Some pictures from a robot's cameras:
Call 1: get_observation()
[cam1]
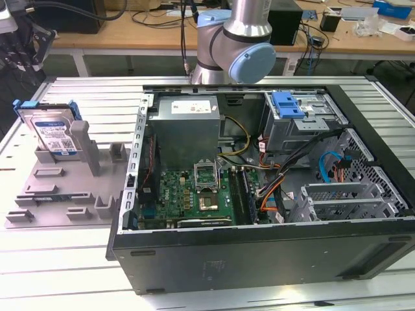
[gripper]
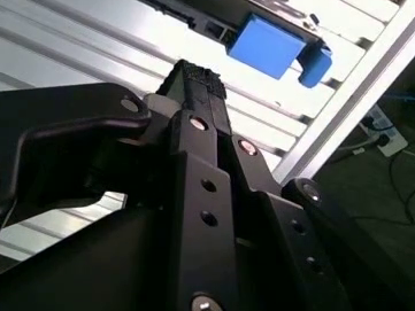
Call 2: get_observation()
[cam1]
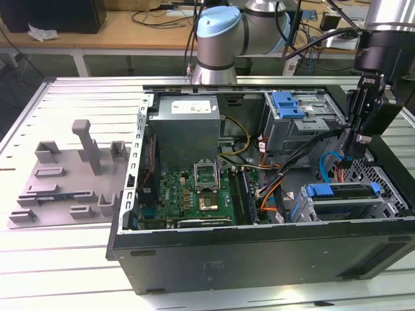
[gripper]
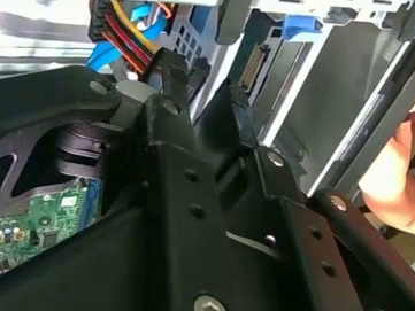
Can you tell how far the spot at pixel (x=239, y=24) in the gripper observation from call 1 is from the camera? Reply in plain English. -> Approximately 18.7 centimeters.
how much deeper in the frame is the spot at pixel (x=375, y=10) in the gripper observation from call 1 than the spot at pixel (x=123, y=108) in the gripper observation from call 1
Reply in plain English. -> Something like 23.6 centimeters.
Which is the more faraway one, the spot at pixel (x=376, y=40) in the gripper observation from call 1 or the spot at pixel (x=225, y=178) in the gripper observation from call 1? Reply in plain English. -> The spot at pixel (x=376, y=40) in the gripper observation from call 1 sits farther back.
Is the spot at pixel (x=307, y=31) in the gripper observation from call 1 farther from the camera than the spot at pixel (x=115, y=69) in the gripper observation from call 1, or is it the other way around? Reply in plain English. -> The spot at pixel (x=115, y=69) in the gripper observation from call 1, by depth.
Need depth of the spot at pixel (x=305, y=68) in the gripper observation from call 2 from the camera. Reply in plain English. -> 21.2 centimeters or so.
